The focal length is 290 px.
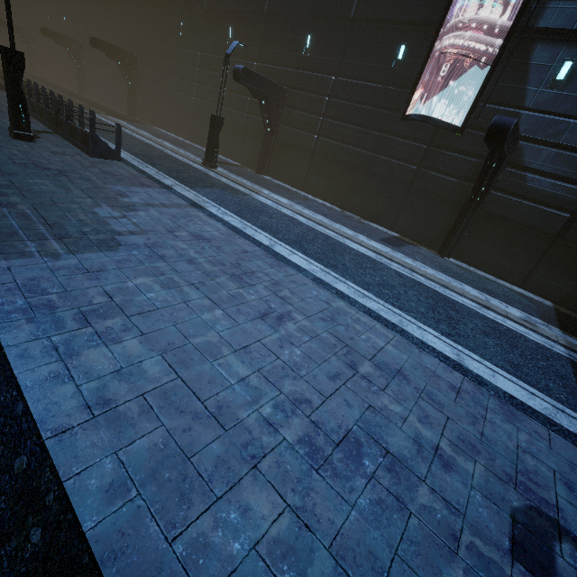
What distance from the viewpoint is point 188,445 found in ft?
8.53

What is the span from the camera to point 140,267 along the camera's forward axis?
4938 millimetres

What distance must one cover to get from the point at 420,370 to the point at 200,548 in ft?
12.7

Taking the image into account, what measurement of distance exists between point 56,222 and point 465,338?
857 centimetres

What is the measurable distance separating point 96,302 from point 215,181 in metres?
10.2

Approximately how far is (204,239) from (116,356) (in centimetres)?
407

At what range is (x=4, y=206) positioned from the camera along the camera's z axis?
213 inches

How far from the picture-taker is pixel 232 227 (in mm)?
8094

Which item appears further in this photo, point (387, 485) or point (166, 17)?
point (166, 17)

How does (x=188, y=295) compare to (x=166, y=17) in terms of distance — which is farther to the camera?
(x=166, y=17)

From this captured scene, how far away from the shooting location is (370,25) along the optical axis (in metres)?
13.6

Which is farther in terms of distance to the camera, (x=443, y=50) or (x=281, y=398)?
(x=443, y=50)

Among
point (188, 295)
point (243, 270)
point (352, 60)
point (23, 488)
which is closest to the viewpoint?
point (23, 488)

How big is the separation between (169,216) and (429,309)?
6941mm

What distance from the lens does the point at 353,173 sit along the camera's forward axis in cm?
1547

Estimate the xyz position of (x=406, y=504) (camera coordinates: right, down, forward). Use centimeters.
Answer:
(110, 203, 271)

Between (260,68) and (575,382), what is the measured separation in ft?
68.3

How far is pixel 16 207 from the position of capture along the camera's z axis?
550cm

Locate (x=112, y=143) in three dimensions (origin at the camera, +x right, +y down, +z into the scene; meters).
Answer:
(-8.23, -6.76, 13.47)

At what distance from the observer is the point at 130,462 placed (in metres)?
2.35

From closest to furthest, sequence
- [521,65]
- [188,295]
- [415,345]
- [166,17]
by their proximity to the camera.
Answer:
[188,295]
[415,345]
[521,65]
[166,17]

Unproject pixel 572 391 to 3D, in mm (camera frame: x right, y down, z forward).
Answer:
(5444, 1982, 5539)

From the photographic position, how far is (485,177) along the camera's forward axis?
35.1 ft
